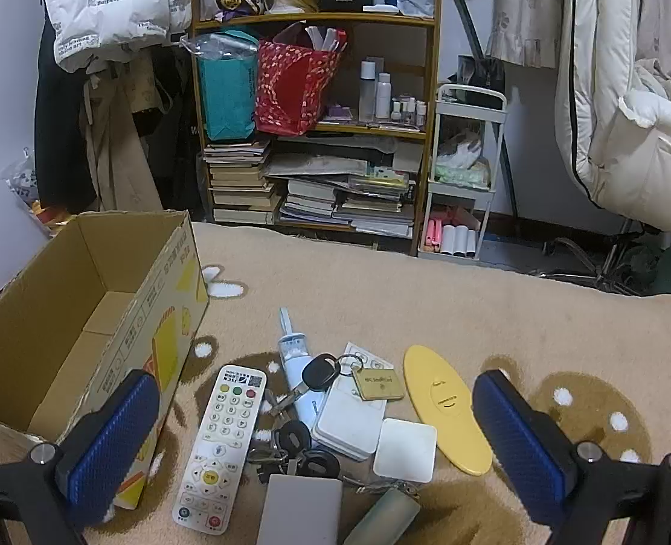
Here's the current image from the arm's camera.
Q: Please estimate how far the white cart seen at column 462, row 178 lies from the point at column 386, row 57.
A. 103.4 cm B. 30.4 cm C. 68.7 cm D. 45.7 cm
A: D.
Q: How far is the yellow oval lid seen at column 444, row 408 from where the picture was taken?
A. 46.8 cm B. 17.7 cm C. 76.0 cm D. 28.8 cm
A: D.
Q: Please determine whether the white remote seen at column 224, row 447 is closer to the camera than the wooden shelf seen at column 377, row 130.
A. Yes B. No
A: A.
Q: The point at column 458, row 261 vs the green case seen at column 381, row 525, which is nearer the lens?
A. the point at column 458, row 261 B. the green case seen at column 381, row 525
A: B.
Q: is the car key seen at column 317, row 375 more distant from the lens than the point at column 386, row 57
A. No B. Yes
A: A.
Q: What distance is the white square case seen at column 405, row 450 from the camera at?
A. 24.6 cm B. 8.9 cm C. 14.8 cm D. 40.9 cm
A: A.
